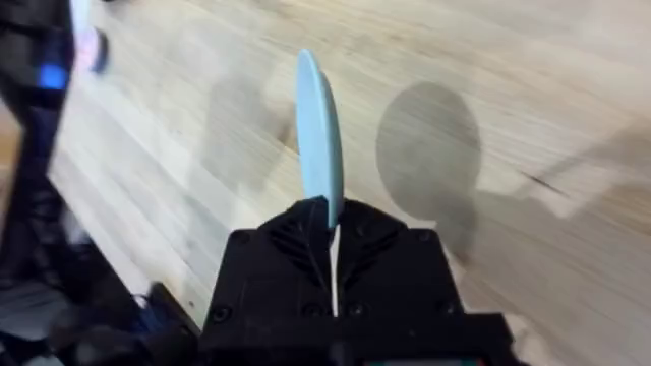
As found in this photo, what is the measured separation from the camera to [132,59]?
1.980ft

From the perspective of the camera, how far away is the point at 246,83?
1.483 ft

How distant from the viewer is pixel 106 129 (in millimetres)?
654

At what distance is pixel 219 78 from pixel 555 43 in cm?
37.4

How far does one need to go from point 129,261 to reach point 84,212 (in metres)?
0.178

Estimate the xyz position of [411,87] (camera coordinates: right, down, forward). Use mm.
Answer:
(73, -80, 331)

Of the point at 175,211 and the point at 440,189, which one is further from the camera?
the point at 175,211

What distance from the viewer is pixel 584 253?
26.2 centimetres

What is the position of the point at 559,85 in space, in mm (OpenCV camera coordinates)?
(165, -66, 267)

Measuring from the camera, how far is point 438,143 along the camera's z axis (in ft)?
1.045

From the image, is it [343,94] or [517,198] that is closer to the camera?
[517,198]

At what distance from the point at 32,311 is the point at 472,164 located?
2.517m

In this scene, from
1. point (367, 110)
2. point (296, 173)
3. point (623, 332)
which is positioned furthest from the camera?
point (296, 173)

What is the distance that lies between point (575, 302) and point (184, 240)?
0.460 meters

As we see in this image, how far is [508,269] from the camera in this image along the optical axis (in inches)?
11.41

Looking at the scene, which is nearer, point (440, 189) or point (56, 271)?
point (440, 189)

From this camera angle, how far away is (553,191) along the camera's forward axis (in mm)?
271

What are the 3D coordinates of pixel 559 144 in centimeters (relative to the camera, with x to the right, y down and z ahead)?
(16.6, -2.4, 26.8)

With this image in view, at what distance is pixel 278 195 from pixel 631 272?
317 mm

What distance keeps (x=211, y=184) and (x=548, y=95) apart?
0.392 m

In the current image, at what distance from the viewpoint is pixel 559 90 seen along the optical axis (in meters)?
0.267

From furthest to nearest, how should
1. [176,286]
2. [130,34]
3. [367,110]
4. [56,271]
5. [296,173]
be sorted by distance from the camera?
[56,271] → [130,34] → [176,286] → [296,173] → [367,110]

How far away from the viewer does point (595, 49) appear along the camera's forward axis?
0.835ft
